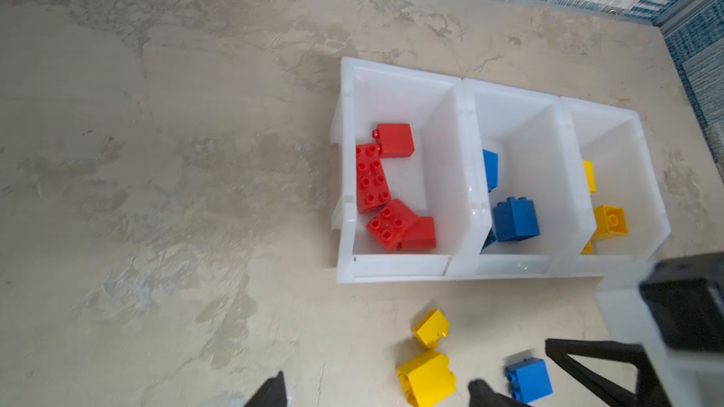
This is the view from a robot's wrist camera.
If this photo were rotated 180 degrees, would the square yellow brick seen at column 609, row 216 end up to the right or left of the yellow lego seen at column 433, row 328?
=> left
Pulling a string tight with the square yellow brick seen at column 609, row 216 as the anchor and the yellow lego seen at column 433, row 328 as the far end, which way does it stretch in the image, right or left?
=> left
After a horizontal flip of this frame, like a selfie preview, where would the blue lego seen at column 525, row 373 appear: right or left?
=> left
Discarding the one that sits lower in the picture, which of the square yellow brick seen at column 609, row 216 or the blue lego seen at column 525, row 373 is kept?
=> the square yellow brick
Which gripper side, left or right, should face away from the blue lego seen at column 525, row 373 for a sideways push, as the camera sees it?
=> left
